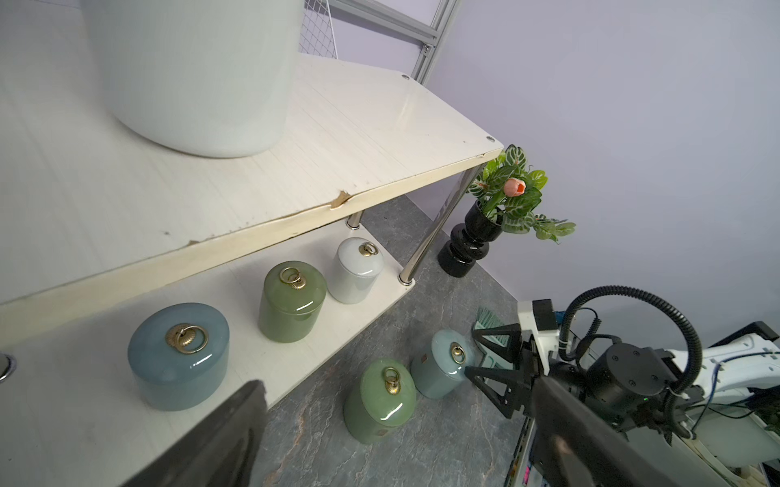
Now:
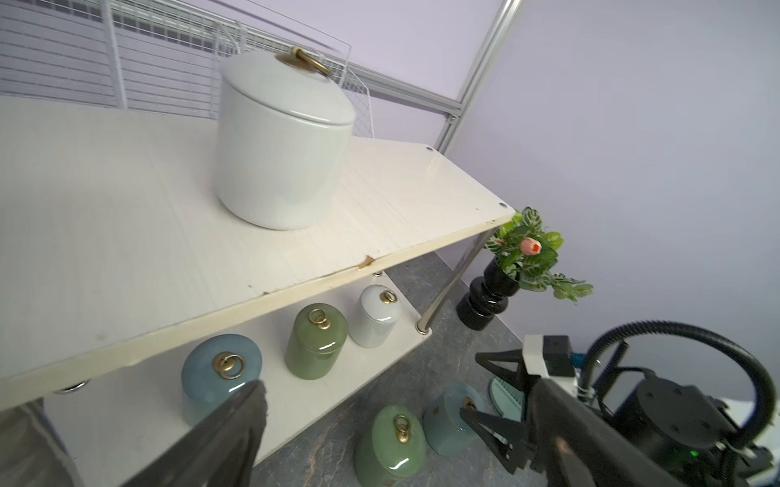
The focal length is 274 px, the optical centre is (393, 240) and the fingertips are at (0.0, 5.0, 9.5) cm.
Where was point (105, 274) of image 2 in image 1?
out of view
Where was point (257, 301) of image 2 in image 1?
[181, 253]
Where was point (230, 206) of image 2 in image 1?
[133, 125]
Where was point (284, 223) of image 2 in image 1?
[220, 149]
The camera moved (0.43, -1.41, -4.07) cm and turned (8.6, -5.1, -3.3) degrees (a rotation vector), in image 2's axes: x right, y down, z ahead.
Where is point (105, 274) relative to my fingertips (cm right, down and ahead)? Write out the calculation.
Same point in image 1: out of view, so can't triangulate
Estimated depth ≈ 11.8 cm
Right of the camera = (x - centre x) · depth / focal length = (105 - 393) · 11.8 / 274 = -12.4 cm
Down from the camera = (y - centre y) · depth / focal length = (274 - 240) · 11.8 / 274 = 1.5 cm
From the fingertips = (right, down, depth) - fingertips = (-12.4, 1.5, 11.8) - (0.0, 5.0, 9.5) = (-12.4, -3.5, 2.3) cm
Is that point where the fingertips would close? no
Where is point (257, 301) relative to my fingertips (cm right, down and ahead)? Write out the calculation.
Same point in image 1: (181, 253)
Lens distortion: small
Without the rotation = (181, 253) rotated by (-8.6, 5.1, 3.3) degrees = (213, 282)
Parallax in x = 213 - 257 = -44 px
Pixels from centre = 213 - 393 = -180 px
Depth = (focal length · move right - pixels from centre · move ahead) / parallax = (274 · 0.43 - (-180) · (-4.07)) / (-44) = (117.82 - 732.6) / (-44) = -614.78 / (-44) = 14.0 cm
Right of the camera ≈ -6.9 cm
Down from the camera ≈ 2.9 cm
From the fingertips = (right, down, depth) - fingertips = (-6.9, 2.9, 14.0) - (0.0, 5.0, 9.5) = (-6.9, -2.1, 4.5) cm
Is that point where the fingertips would close? no
